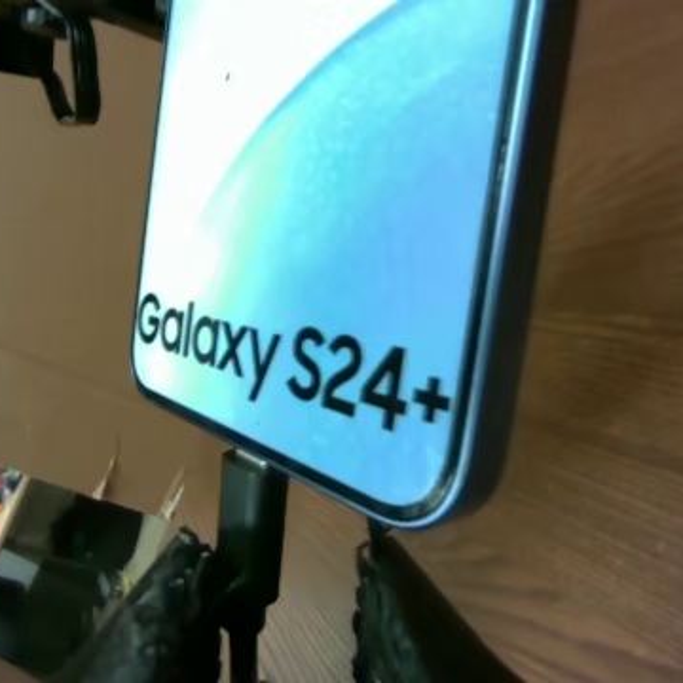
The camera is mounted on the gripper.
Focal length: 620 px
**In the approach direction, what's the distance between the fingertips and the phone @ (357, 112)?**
0.6 cm

